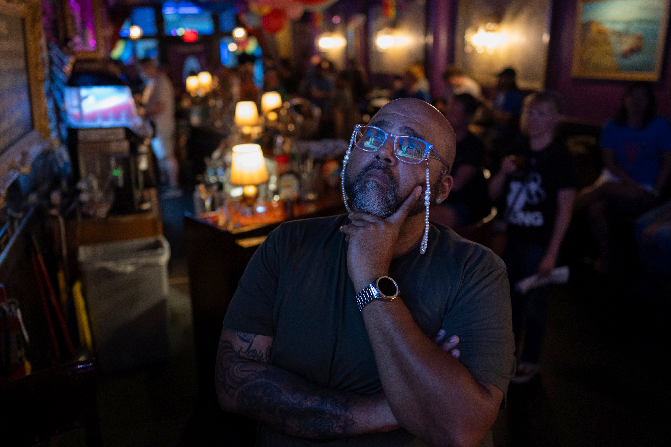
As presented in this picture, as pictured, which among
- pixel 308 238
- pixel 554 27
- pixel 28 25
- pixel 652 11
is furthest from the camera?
pixel 554 27

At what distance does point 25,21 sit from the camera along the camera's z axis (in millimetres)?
2634

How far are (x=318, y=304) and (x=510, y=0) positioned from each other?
23.8ft

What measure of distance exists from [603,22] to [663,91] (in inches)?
43.6

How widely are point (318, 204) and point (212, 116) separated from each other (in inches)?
158

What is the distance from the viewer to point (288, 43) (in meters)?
17.5

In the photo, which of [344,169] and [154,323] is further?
[154,323]

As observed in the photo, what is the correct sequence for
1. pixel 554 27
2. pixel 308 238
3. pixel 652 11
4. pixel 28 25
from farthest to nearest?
1. pixel 554 27
2. pixel 652 11
3. pixel 28 25
4. pixel 308 238

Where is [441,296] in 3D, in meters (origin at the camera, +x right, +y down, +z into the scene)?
(0.26, 0.18, 1.25)

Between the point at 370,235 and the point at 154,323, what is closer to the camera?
the point at 370,235

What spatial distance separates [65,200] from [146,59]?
396 centimetres

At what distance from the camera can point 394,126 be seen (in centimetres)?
134

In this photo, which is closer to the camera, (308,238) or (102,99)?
(308,238)

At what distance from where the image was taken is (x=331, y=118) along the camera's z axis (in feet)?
25.3

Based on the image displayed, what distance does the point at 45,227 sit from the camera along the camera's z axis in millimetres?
3153

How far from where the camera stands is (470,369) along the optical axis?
1117mm

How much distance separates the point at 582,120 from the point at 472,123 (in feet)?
4.71

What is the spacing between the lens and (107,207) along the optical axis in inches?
117

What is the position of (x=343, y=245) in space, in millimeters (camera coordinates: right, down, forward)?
(21, 59, 1346)

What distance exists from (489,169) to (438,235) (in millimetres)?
3878

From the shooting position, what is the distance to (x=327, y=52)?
15411 millimetres

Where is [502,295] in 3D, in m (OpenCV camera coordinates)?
(0.39, 0.17, 1.21)

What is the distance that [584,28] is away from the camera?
585cm
